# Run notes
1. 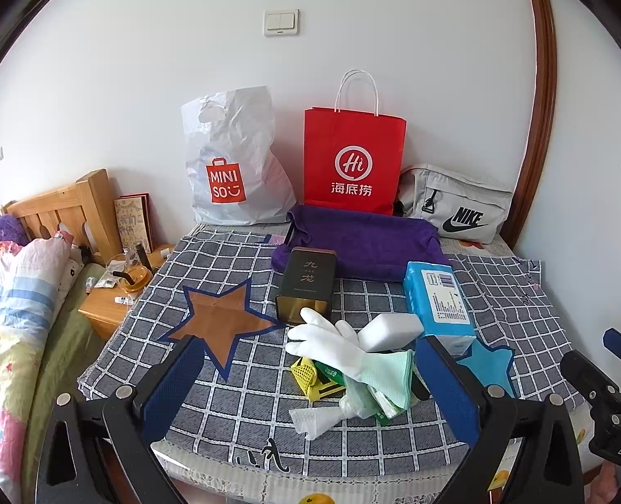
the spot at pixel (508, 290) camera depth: 45.1 centimeters.
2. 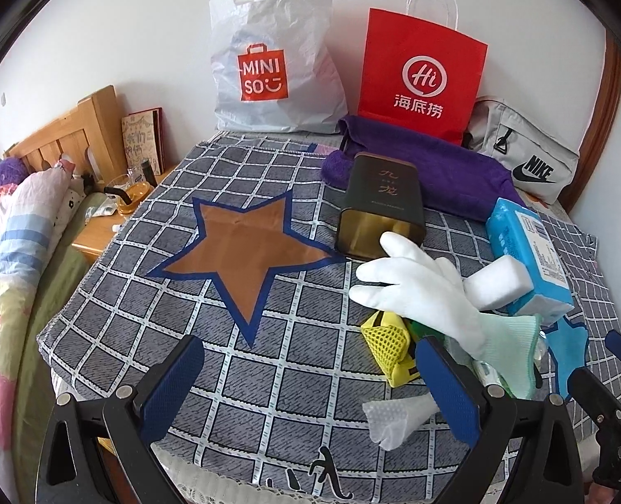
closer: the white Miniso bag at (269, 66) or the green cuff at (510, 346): The green cuff.
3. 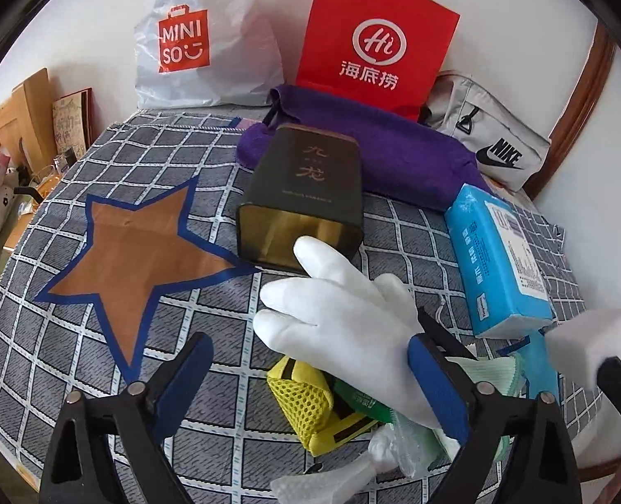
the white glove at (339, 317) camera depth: 11.2 centimeters.
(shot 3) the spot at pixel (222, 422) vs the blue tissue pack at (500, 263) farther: The blue tissue pack at (500, 263).
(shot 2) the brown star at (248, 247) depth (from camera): 25.4 centimeters.
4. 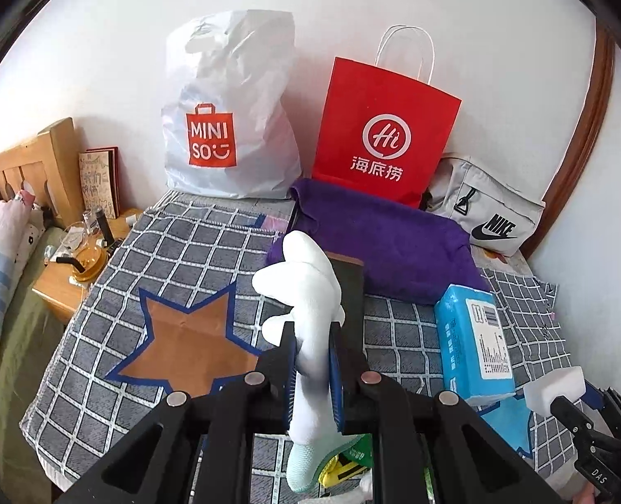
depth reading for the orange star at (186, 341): 24.1 centimeters.
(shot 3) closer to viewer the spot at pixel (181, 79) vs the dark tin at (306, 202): The dark tin at (306, 202).
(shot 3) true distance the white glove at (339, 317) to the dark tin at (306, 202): 7.2 centimeters.
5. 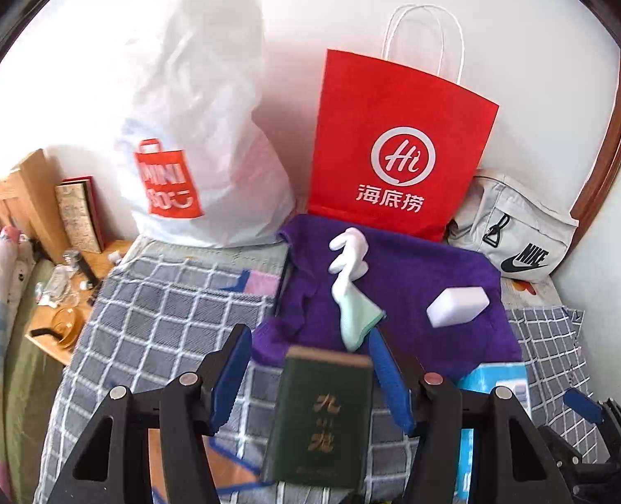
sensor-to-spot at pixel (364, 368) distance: 19.8 centimeters.
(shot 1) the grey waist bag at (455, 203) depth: 55.9 centimeters.
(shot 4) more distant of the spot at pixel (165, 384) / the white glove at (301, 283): The spot at pixel (165, 384).
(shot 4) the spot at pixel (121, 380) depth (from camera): 18.5 centimeters.
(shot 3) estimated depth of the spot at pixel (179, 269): 17.0 centimeters.
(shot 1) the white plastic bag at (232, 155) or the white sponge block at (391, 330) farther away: The white plastic bag.
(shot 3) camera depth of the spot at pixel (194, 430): 10.9 centimeters.
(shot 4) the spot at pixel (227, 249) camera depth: 34.8 centimeters.
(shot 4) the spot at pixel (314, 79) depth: 42.0 centimeters.
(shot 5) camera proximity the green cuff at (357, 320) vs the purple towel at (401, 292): The green cuff.
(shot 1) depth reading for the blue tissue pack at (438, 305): 33.9 centimeters.
